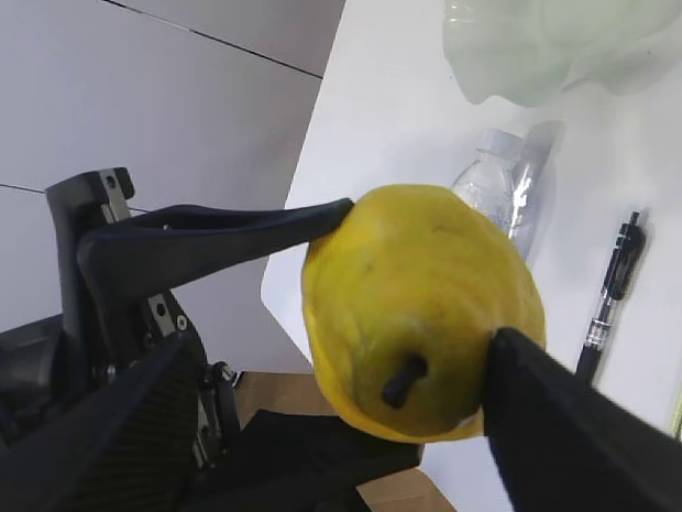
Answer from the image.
farther of the spot at column 183, row 240 and the spot at column 330, row 369 = the spot at column 183, row 240
the spot at column 513, row 499 camera distance = 0.106 m
the spot at column 240, row 26 z-depth = 1.141 m
